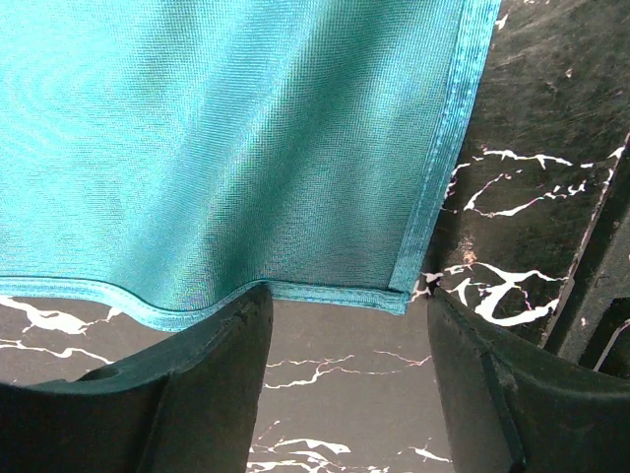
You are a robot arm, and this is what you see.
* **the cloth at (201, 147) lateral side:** left
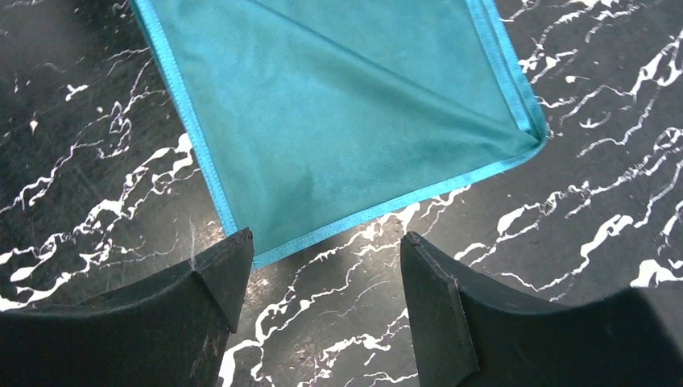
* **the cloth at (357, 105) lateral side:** right
